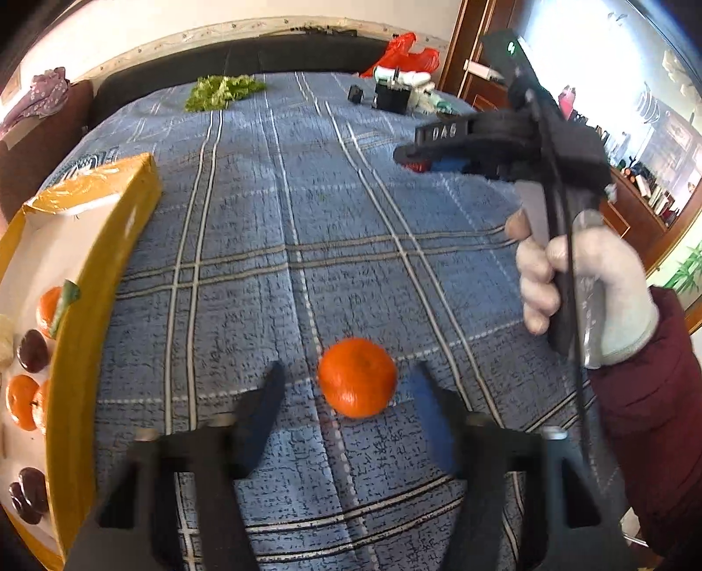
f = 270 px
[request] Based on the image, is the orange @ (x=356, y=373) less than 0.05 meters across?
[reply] Yes
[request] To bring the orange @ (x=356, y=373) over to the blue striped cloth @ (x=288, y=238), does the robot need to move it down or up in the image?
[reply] up
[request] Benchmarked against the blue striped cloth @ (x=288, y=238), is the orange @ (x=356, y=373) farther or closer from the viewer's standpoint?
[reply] closer
